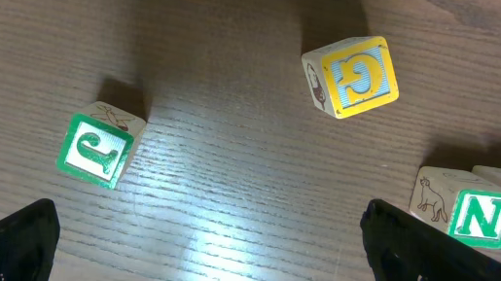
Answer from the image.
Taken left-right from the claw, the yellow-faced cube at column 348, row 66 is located 0.06 m to the right.
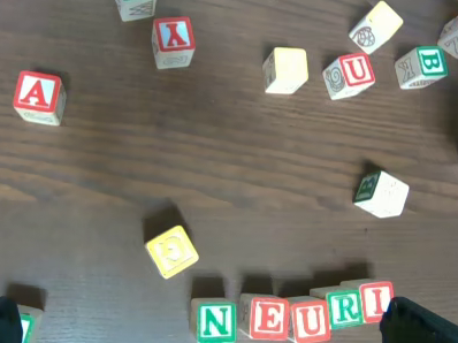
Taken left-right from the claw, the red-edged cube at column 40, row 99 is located 0.12 m to the left.
